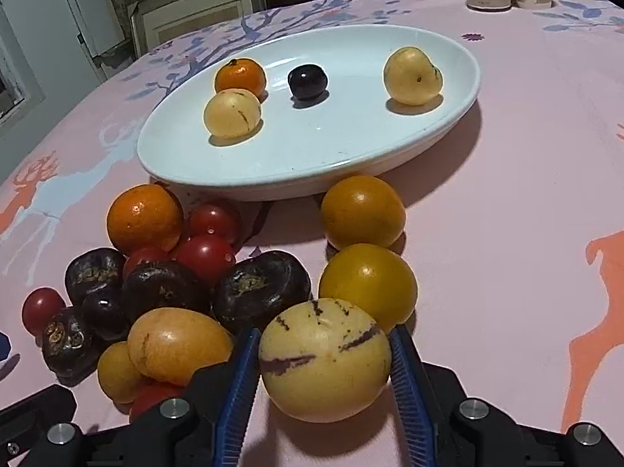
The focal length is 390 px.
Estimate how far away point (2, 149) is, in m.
1.009
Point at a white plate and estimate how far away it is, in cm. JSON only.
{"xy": [304, 148], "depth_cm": 25.3}
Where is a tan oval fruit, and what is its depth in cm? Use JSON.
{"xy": [325, 355], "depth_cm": 10.7}
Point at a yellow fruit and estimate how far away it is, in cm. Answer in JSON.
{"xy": [371, 278], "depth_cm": 13.6}
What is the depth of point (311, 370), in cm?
10.6
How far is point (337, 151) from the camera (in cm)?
24.2
